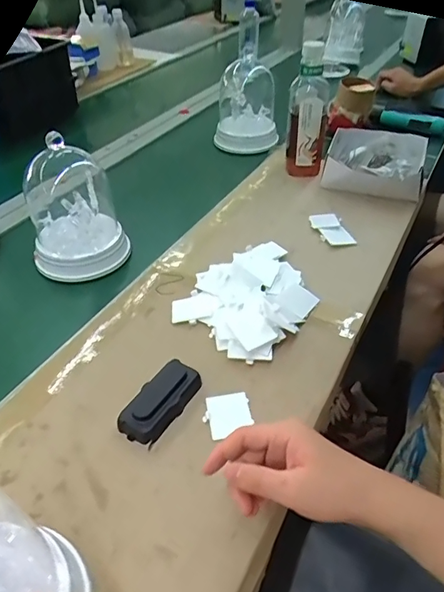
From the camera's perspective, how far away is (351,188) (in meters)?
0.88

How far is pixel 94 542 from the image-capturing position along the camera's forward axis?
0.42 metres

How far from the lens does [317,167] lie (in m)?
0.98

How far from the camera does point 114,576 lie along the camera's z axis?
1.283ft

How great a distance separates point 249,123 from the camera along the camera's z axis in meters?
1.08

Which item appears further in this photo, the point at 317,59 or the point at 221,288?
the point at 317,59

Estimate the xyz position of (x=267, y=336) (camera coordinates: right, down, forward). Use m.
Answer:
(0.059, 0.052, 0.580)

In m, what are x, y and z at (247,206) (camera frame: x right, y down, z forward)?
(0.050, -0.173, 0.870)

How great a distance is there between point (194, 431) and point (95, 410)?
120 millimetres

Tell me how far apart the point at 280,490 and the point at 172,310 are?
0.34 meters

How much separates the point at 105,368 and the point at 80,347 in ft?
0.19

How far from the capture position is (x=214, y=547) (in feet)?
1.33

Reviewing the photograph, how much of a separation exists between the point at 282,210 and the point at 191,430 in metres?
0.49

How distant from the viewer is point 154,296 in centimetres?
68.4

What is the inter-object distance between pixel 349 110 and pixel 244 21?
1.973 ft

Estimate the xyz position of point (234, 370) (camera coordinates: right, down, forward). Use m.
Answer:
(0.015, 0.093, 0.564)

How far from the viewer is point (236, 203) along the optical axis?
883 mm

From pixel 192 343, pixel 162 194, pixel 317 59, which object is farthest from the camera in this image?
pixel 162 194

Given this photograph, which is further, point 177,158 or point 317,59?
point 177,158

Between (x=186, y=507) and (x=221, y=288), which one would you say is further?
(x=221, y=288)

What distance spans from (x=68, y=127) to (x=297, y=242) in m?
0.88

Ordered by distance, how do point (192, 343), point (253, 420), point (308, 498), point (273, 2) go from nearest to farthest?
1. point (308, 498)
2. point (253, 420)
3. point (192, 343)
4. point (273, 2)

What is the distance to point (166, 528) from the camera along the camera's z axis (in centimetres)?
42.2
